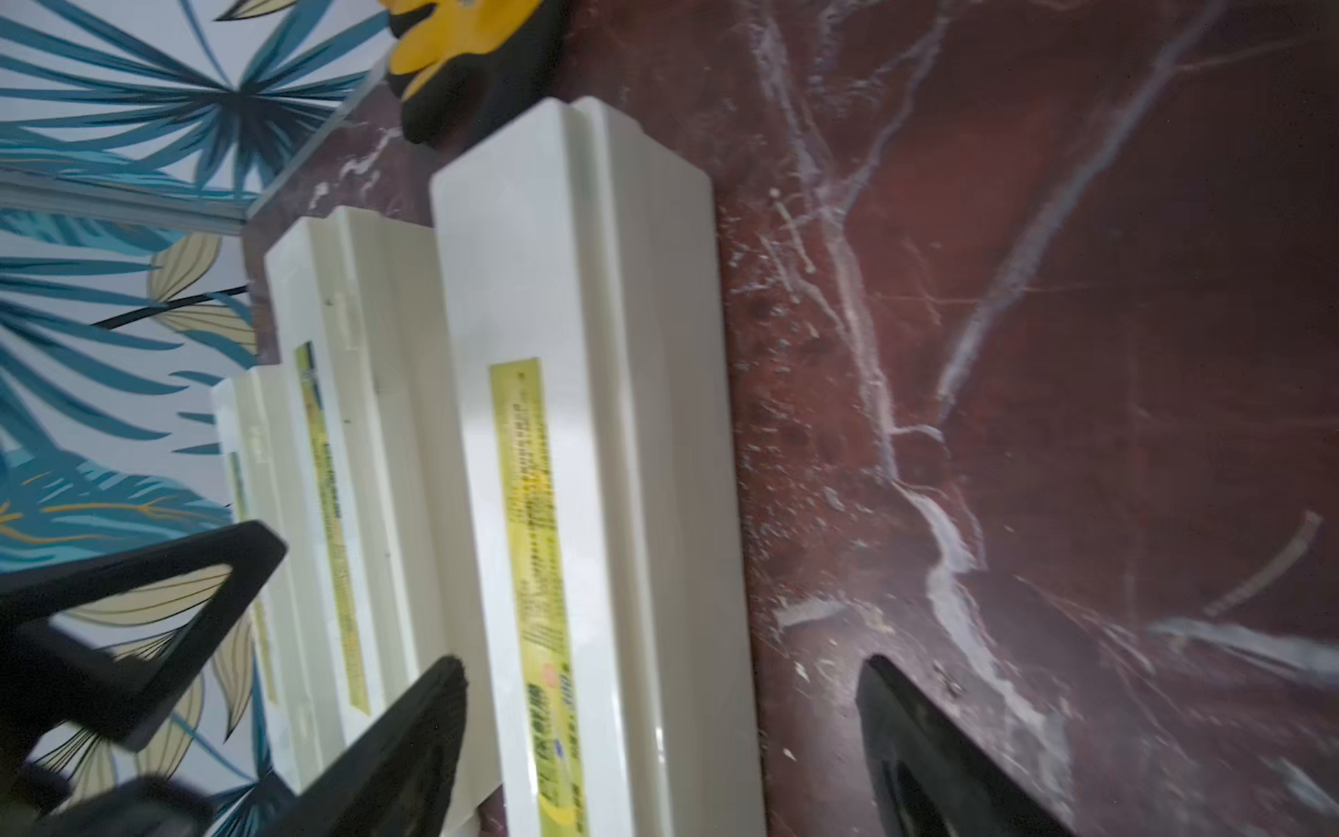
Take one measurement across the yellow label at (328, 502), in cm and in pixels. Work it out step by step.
Real size ≈ 20.9 cm
Edge pixels: (304, 344), (361, 710)
Apparent size = sqrt((361 - 304)^2 + (710 - 344)^2) = 370 px
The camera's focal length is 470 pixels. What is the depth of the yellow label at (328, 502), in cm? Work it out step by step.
Depth = focal length * real size / apparent size = 470 * 20.9 / 370 = 26.5 cm
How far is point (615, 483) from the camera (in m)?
0.15
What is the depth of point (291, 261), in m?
0.27
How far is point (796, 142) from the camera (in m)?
0.19
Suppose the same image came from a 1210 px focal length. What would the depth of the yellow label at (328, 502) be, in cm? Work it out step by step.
Depth = focal length * real size / apparent size = 1210 * 20.9 / 370 = 68.3 cm
